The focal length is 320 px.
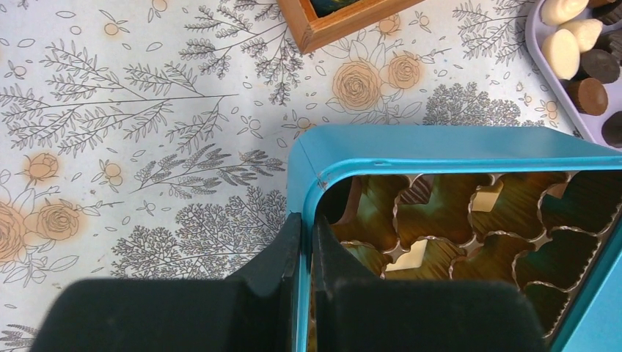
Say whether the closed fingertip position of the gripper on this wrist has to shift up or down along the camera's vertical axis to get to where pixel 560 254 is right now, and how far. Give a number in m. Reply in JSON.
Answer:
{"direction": "down", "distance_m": 0.023}

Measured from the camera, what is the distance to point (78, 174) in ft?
0.718

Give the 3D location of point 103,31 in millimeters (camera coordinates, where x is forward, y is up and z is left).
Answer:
(214, 101, 143)

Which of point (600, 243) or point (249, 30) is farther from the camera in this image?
point (249, 30)

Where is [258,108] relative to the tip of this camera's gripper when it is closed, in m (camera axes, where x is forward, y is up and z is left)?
(0.086, 0.071, 0.038)

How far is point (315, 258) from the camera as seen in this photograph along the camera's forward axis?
94mm

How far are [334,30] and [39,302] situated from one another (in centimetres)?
28.0

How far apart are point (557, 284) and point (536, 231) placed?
31mm

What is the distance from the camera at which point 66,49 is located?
0.211 metres

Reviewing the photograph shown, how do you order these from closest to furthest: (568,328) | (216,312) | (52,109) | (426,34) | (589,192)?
(216,312), (589,192), (568,328), (52,109), (426,34)

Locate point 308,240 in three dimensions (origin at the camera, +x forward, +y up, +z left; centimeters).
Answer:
(12.1, -2.4, 0.2)

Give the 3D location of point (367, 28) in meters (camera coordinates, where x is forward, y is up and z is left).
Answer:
(0.243, 0.116, -0.043)

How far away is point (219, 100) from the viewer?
0.230 m

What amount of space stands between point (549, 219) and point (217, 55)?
238 millimetres

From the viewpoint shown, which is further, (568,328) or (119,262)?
(119,262)

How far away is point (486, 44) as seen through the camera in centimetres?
26.0

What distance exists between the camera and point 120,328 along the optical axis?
0.030 m

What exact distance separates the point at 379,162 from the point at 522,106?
0.717 feet

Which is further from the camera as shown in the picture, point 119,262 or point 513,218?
point 119,262

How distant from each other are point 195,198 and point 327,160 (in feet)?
0.463

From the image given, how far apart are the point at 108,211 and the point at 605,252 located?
0.995 feet

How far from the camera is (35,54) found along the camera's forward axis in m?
0.208

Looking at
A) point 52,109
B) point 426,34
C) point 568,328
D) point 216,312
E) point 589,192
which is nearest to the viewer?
point 216,312

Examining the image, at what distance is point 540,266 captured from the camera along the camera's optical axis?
18.2 centimetres

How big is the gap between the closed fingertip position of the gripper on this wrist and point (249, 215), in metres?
0.103

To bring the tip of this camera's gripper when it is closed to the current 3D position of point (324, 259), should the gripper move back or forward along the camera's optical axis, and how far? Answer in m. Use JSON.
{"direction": "back", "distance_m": 0.061}

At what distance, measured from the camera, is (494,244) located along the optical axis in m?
0.199
